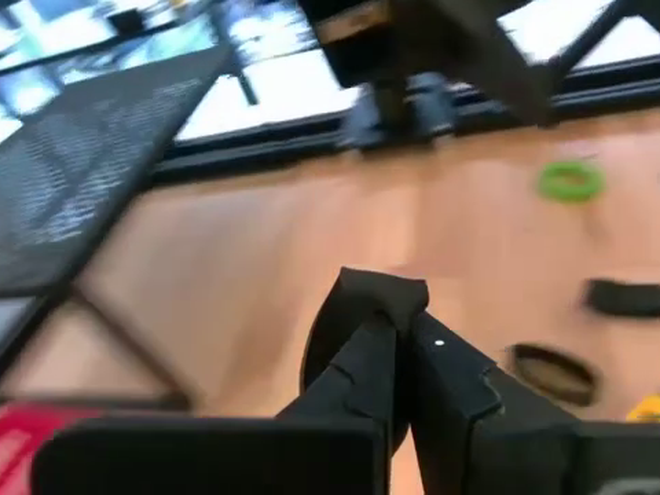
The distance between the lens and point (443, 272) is three hundred sixty-three millimetres.
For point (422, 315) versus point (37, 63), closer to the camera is point (422, 315).
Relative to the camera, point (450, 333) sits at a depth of eighty-nine millimetres.
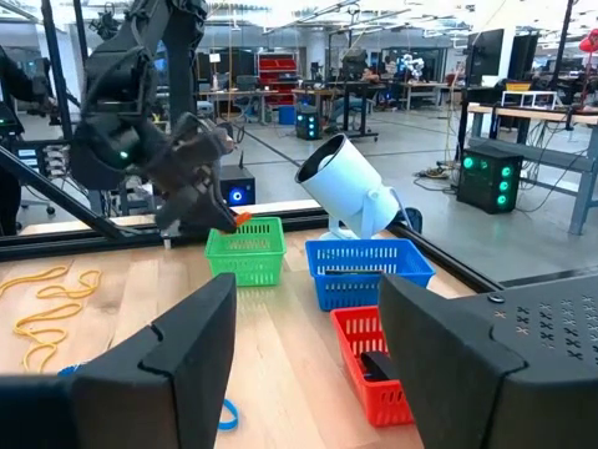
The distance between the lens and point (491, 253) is two thousand seven hundred twenty-six millimetres.
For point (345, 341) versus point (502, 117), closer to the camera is point (345, 341).
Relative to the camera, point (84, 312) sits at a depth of five hundred thirteen millimetres.
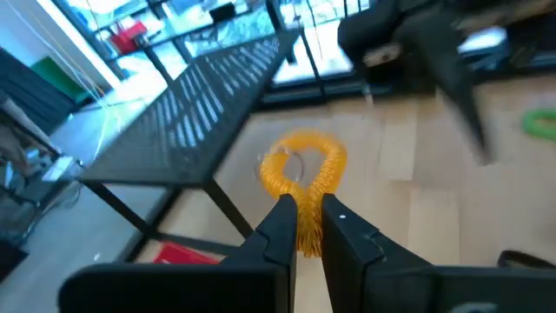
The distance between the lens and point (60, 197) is two thousand six hundred twenty-two millimetres.
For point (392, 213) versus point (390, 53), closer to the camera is point (390, 53).
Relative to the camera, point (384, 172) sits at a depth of three hundred seventy-three millimetres.
